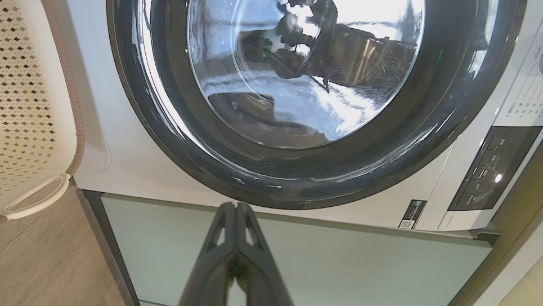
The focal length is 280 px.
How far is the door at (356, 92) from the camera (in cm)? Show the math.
True span ≈ 45.7 cm
Edges: (125, 92), (492, 92)
Apparent span = 492 - 125 = 367 px
Distance = focal length × true span / apparent span = 280 × 45.7 / 367 = 34.9 cm
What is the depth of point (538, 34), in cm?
29.7
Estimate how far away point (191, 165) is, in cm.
43.7
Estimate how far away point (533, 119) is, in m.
0.351
